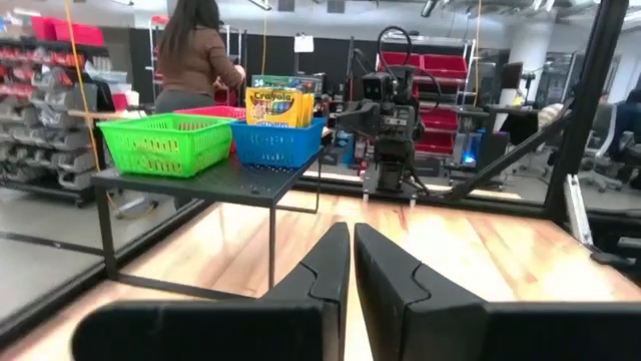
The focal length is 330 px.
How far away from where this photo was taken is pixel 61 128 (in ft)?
7.816

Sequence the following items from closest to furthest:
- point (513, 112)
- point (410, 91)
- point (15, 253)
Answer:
point (410, 91) < point (15, 253) < point (513, 112)

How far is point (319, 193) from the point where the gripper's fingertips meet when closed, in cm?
67.0

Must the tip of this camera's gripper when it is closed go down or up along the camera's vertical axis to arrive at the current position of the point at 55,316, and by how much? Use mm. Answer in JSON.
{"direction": "down", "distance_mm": 122}

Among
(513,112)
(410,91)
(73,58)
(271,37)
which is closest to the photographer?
(410,91)

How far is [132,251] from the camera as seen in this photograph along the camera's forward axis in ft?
1.456

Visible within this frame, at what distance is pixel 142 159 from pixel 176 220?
20.6cm

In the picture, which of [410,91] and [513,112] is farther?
[513,112]

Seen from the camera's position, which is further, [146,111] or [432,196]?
[146,111]

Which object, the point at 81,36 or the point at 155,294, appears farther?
the point at 81,36

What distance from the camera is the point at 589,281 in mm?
478

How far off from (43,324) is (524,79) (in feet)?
14.394

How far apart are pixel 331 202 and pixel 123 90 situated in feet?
7.663

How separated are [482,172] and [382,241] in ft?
2.330

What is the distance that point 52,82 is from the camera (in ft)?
7.373

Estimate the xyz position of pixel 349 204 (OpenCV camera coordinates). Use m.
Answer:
(0.058, 0.046, 0.725)

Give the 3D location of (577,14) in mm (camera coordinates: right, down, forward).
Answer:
(3010, -1998, 3800)

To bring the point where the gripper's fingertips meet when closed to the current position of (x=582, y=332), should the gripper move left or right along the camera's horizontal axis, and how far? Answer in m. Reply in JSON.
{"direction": "right", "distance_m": 0.018}

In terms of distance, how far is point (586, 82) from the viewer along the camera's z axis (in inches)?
24.47

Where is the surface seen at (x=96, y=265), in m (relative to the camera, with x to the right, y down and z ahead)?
(-0.282, 0.102, 0.400)

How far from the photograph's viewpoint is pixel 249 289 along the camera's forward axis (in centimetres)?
40.6

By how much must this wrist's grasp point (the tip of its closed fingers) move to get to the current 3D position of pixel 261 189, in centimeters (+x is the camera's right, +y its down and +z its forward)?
(-7.8, -1.3, 25.1)

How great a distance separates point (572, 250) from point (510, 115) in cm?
364.2

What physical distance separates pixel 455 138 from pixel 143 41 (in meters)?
4.045

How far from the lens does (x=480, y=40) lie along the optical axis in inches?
161.51

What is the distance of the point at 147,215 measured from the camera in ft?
8.083

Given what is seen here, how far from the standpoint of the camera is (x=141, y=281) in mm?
403
